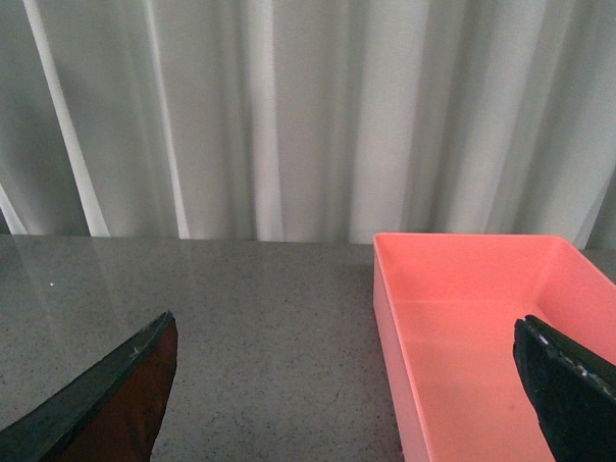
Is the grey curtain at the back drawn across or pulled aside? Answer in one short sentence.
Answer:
The curtain is drawn across the back.
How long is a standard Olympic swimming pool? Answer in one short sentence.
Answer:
An Olympic swimming pool is 50 metres long.
Find the depth of the bin at pixel column 478, row 331.
Answer:
51.7cm
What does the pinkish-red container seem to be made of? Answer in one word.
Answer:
Plastic
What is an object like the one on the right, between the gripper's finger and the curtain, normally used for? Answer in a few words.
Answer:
Holding or storing things
